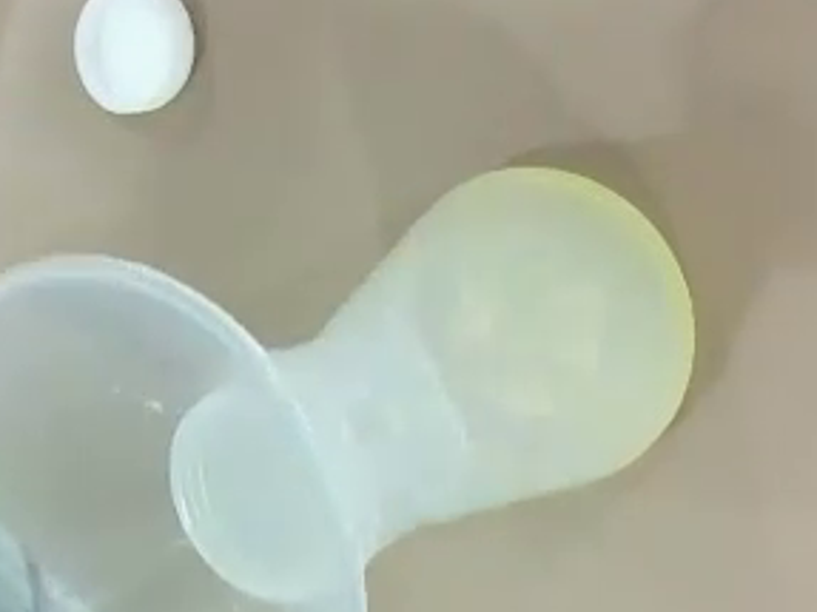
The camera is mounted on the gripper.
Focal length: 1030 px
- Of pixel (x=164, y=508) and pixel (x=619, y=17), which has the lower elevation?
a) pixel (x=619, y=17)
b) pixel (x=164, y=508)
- a
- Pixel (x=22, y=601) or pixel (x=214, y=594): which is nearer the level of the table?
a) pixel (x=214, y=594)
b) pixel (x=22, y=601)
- a
